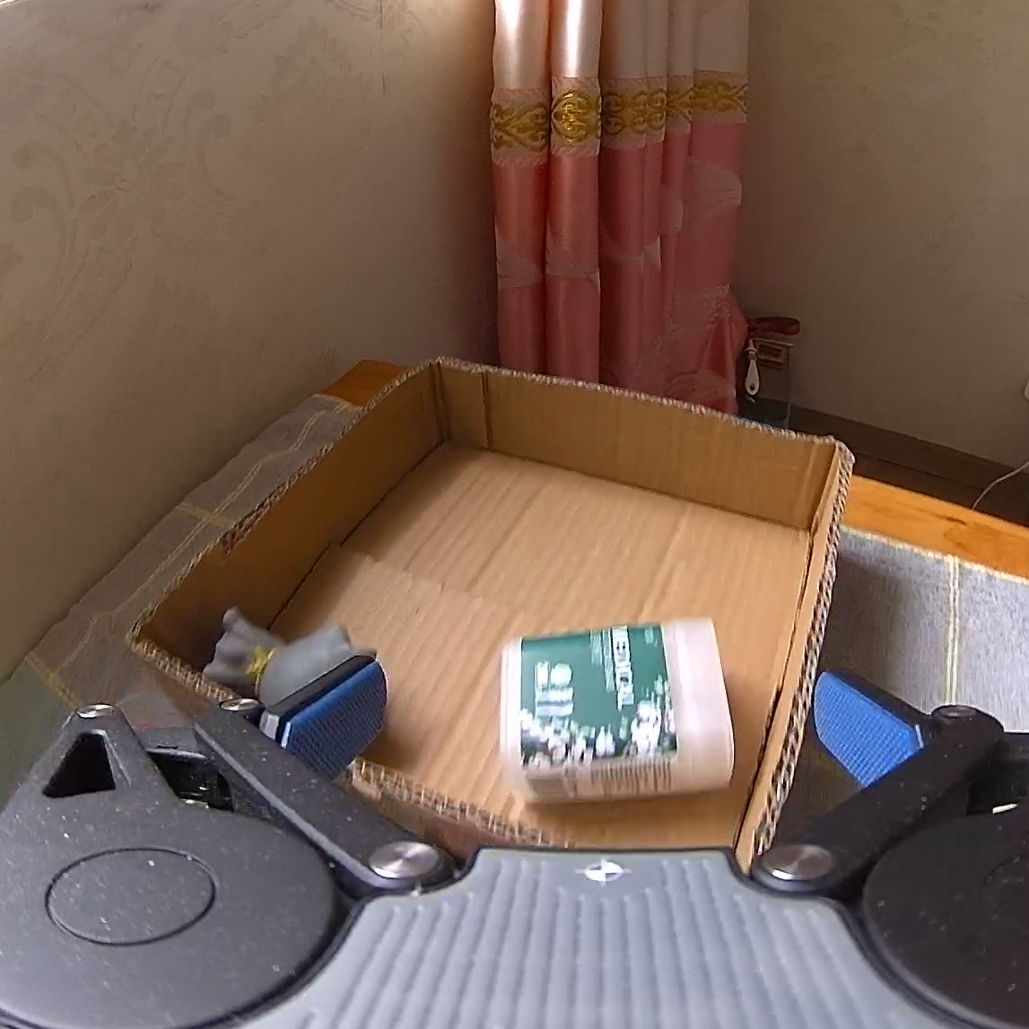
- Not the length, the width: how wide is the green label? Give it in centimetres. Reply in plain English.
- Something like 5.3 cm.
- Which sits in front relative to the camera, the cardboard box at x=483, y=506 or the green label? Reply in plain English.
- The green label is nearer.
